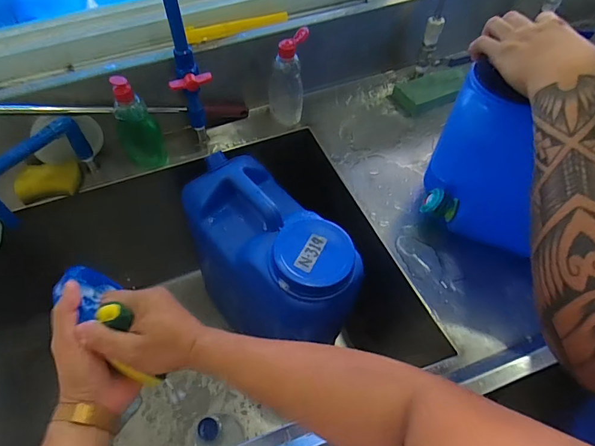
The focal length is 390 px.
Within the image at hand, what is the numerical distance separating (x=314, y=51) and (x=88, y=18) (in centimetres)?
42.2

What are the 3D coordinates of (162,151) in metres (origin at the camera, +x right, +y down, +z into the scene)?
(-0.246, -0.131, 0.697)

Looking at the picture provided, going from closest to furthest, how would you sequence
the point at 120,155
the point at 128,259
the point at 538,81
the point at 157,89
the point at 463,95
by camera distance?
1. the point at 538,81
2. the point at 463,95
3. the point at 157,89
4. the point at 120,155
5. the point at 128,259

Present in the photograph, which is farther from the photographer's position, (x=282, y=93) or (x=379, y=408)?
(x=282, y=93)

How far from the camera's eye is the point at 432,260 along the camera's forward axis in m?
0.60

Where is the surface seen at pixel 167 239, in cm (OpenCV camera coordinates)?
(-30.4, 3.8, 89.1)

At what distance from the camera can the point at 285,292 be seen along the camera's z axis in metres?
0.54

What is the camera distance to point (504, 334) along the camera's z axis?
536 millimetres

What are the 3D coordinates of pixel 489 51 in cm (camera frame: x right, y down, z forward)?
(20.4, -18.5, 44.7)

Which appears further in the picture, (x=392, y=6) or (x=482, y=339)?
(x=392, y=6)

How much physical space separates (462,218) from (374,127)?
10.50 inches

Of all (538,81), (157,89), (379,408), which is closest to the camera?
(379,408)

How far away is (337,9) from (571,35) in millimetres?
438

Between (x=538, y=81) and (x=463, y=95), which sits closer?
(x=538, y=81)

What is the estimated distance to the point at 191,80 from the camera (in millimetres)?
589

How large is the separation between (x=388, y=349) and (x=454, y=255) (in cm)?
28.1

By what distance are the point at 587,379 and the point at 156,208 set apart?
77.4cm

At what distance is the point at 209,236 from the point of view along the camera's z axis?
2.126ft

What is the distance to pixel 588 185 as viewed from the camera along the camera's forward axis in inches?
13.28

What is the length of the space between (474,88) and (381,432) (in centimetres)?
38.3

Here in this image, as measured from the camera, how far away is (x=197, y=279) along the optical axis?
3.041 ft

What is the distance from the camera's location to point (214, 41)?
65.5 cm

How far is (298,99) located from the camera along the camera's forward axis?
70.3cm
